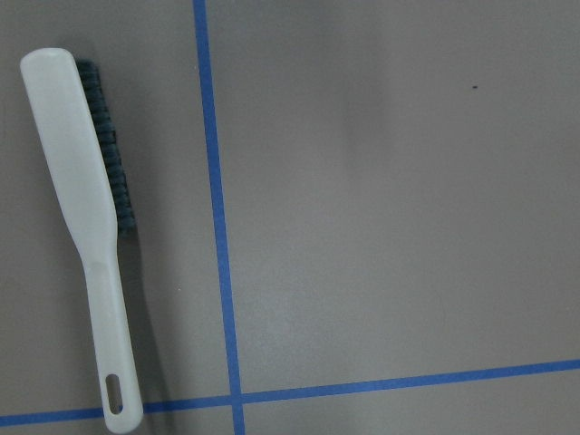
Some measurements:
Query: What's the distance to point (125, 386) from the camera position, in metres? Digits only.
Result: 0.303
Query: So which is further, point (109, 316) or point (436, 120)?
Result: point (436, 120)
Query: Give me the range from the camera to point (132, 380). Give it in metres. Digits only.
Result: 0.308
